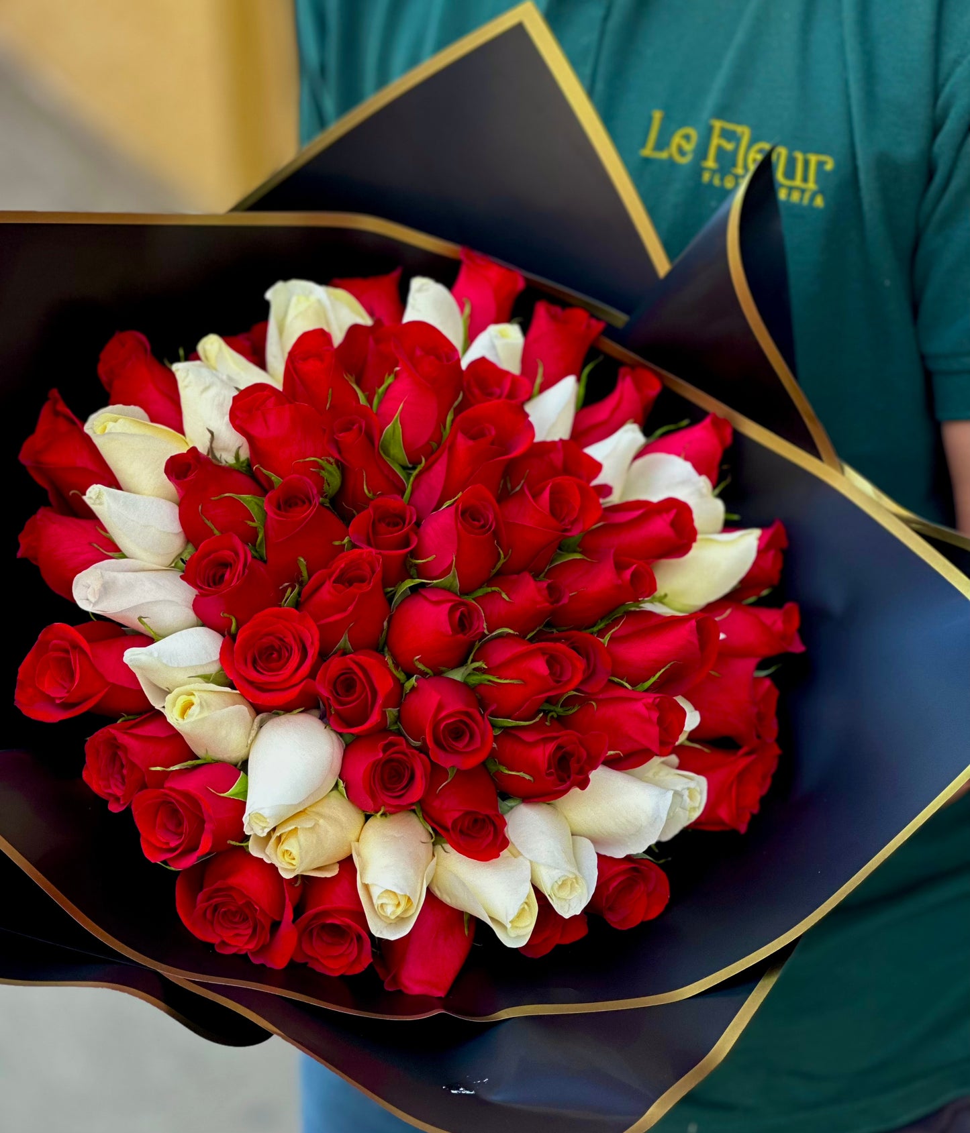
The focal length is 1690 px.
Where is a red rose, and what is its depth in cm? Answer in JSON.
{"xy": [80, 673], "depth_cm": 70.2}
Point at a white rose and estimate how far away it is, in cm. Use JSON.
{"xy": [615, 812], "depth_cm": 73.4}
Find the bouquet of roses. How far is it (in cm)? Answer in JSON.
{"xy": [401, 626], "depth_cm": 71.8}
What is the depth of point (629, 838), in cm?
73.9
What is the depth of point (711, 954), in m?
0.75
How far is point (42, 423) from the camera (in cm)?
77.7
